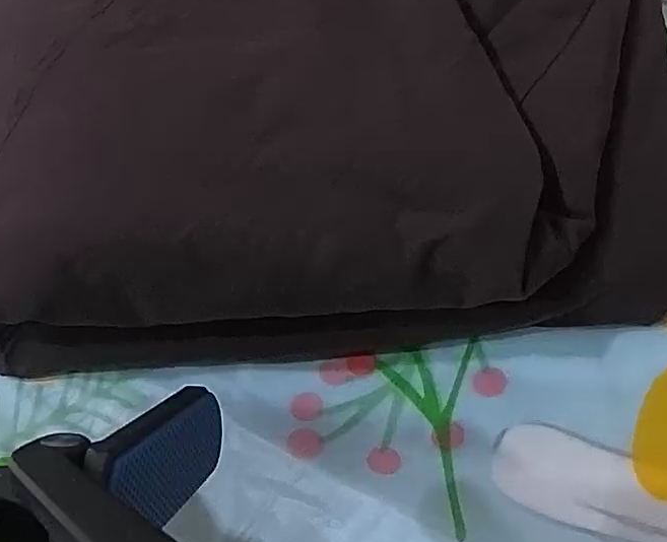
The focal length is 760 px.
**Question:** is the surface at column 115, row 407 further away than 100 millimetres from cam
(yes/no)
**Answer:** yes

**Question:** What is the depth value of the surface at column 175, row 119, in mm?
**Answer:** roughly 255 millimetres

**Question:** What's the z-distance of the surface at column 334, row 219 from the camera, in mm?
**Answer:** roughly 240 millimetres

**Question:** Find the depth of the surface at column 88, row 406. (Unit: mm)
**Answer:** roughly 256 millimetres

